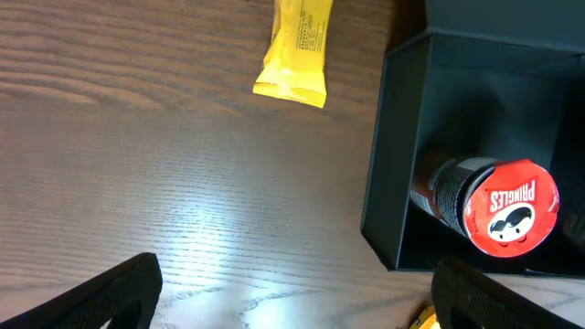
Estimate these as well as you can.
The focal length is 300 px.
- I'm checking: pixel 269,145 further than 200 mm from the camera? Write 1 for yes and 0 for no.
= 1
- Point to the long yellow packet, then give the depth in mm. Not visible? Then just say "can't see it".
= 297,46, 251 mm
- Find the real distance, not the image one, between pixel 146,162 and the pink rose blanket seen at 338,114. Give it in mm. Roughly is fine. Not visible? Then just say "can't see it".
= can't see it
